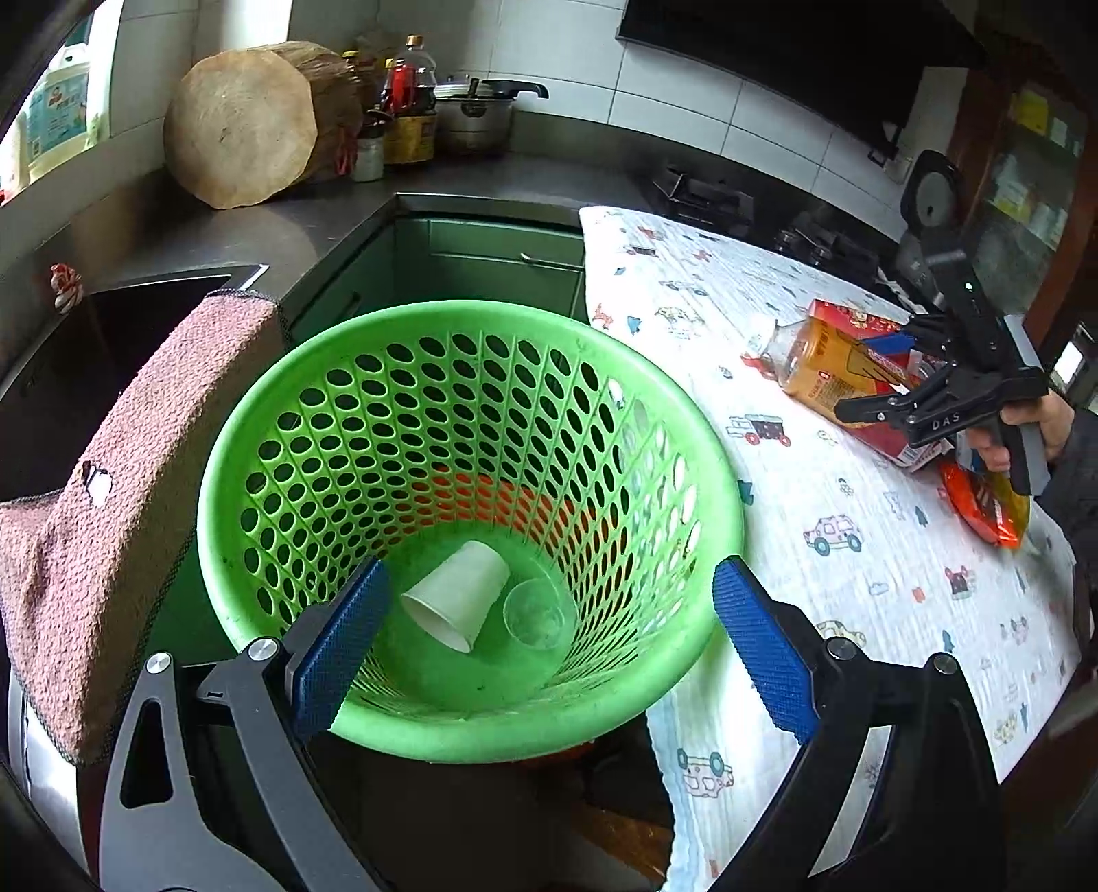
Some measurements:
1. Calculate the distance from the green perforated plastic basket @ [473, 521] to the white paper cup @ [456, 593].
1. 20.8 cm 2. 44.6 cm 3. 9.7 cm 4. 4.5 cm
3
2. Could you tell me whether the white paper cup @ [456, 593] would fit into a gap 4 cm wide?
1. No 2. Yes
1
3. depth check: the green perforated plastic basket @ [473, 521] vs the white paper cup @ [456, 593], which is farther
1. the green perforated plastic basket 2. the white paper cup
1
